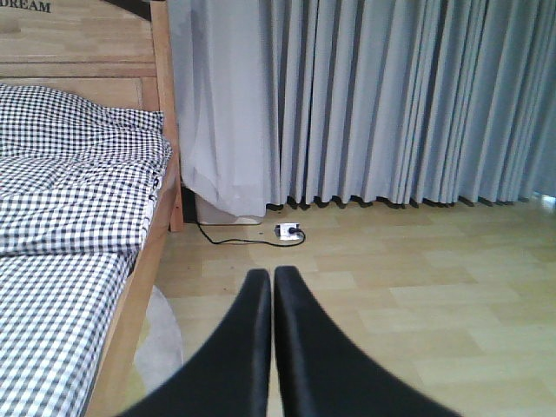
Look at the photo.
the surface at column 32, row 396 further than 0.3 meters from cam Yes
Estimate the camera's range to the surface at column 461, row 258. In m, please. About 1.919 meters
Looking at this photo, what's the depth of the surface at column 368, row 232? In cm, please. About 211.9 centimeters
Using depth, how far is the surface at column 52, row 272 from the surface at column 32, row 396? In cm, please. About 32.9 centimeters
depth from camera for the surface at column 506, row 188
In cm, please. About 239.8 centimeters
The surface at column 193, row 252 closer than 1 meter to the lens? No
